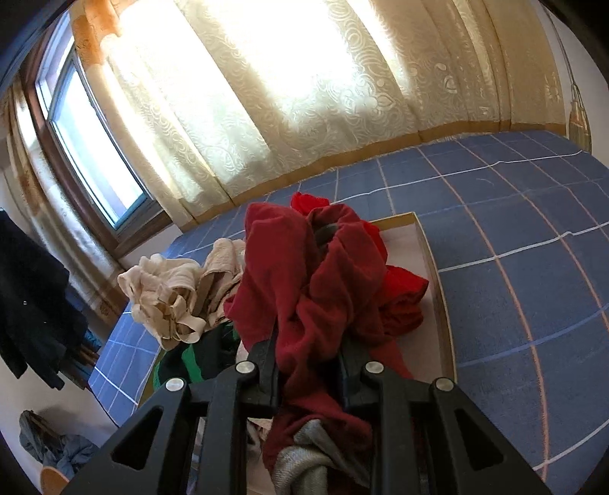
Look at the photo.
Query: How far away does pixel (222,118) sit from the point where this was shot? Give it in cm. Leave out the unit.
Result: 41.9
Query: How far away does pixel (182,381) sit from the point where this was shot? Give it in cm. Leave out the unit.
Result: 6.5
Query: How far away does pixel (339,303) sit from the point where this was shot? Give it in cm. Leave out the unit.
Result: 8.9
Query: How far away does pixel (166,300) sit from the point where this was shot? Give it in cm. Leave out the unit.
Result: 16.6
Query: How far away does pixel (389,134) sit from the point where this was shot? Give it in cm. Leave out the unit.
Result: 40.0
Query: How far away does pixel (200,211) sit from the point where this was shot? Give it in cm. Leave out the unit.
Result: 65.2
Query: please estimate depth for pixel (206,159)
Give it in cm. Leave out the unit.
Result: 50.8
